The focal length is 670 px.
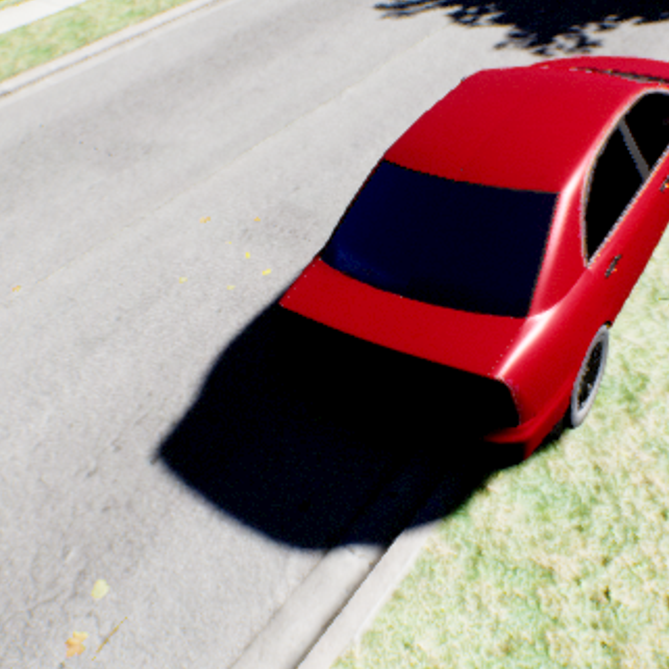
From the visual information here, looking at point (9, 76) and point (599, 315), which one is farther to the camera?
point (9, 76)

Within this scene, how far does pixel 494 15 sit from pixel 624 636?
29.7ft

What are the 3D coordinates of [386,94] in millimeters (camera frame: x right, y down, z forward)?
(698, -3089, 8381)

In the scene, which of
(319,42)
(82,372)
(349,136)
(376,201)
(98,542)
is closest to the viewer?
(376,201)

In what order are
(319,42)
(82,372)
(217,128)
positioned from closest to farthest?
1. (82,372)
2. (217,128)
3. (319,42)

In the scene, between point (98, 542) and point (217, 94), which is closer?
point (98, 542)

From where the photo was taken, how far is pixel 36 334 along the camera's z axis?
614 centimetres

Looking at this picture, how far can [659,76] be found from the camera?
5463 millimetres

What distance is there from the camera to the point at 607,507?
3958mm

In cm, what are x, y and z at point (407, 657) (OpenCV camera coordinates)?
(41, 170, 362)

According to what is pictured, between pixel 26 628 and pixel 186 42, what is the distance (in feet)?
29.2

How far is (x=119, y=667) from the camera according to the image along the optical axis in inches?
158

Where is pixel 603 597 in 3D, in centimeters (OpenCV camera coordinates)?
(150, 145, 361)

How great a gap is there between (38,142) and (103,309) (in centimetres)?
374

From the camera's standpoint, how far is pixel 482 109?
4474 millimetres

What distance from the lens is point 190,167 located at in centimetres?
778

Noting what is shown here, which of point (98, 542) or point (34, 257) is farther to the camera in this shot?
point (34, 257)

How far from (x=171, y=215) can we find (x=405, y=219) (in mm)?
3730

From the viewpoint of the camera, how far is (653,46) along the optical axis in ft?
27.3

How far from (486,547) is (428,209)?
2058 millimetres

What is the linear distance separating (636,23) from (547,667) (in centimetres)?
885

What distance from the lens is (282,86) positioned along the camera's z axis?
897 cm

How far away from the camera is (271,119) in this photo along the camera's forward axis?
8.33 m
